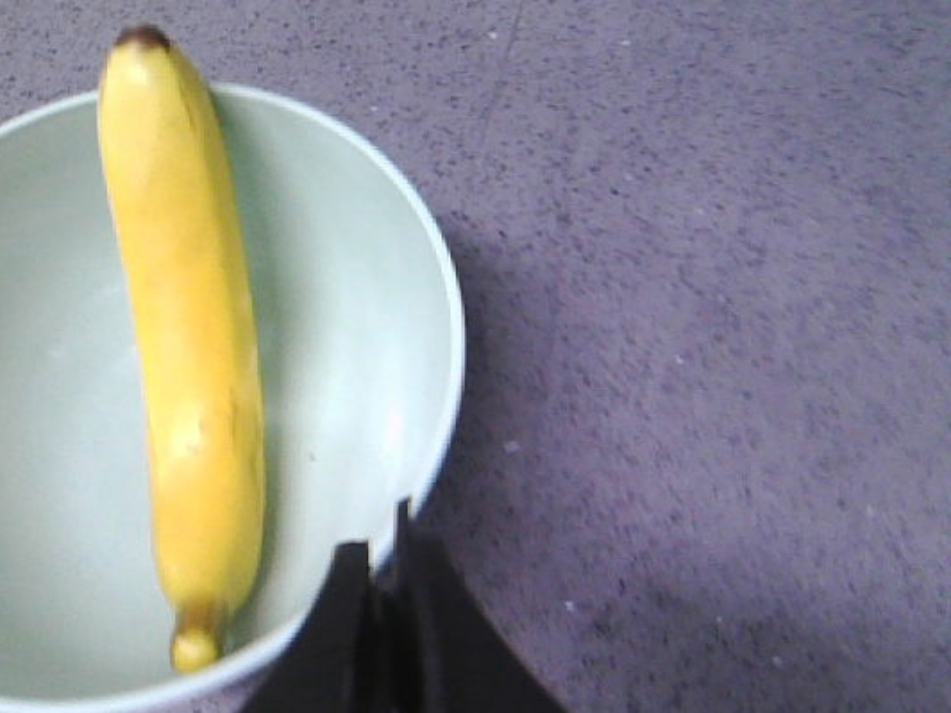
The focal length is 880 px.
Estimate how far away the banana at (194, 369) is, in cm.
26.4
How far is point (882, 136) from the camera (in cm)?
36.3
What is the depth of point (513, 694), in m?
0.077
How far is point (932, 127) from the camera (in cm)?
36.2
